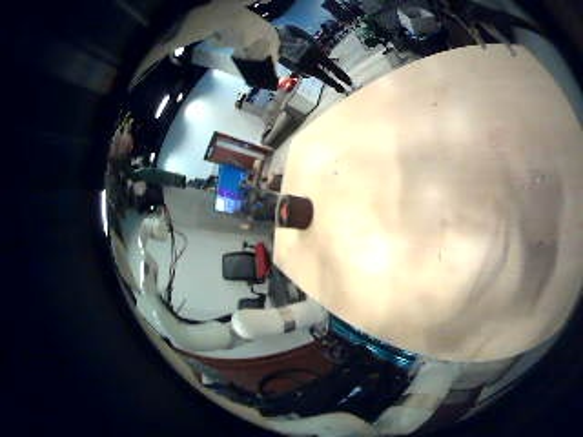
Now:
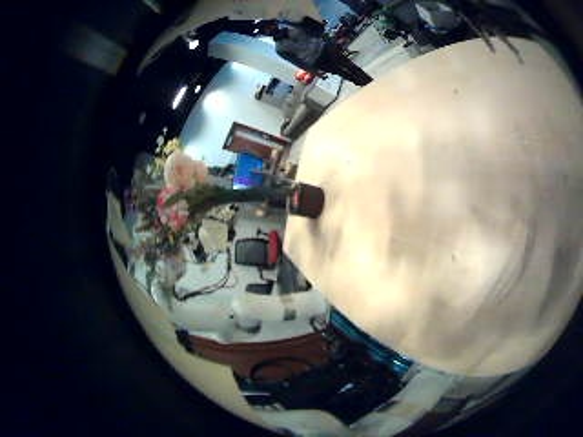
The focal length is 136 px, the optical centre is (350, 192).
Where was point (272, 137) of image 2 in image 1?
[253, 146]
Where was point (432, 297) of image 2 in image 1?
[423, 295]
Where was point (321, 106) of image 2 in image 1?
[302, 113]
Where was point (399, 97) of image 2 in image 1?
[381, 106]
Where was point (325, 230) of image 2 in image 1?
[315, 241]
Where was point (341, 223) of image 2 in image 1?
[331, 232]
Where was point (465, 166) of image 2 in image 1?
[445, 171]
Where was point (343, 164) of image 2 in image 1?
[328, 174]
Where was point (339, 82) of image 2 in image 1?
[319, 90]
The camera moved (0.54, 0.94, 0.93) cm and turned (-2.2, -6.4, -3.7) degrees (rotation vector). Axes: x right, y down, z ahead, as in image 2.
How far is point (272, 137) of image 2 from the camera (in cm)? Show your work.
Match in image 1: (253, 146)
Lens distortion: too large to triangulate
Depth by eye ≈ 360.5 cm
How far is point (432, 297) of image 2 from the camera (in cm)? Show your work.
Match in image 1: (423, 295)
Lens distortion: too large to triangulate
Depth by eye ≈ 16.1 cm
